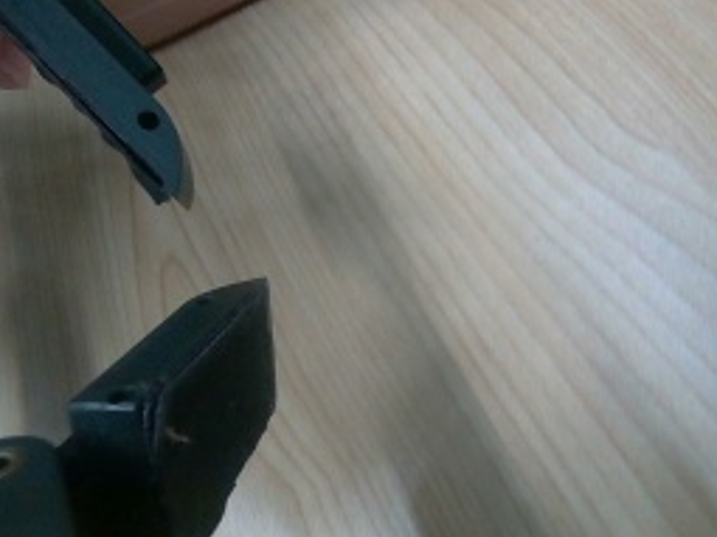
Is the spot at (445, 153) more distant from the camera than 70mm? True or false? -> True.
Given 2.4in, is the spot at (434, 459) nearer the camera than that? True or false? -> False.
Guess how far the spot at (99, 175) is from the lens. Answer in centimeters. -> ~21.3cm.
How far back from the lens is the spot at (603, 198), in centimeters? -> ~15.0cm.
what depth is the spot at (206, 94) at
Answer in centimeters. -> ~21.9cm.
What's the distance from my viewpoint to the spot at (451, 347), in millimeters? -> ~143mm.
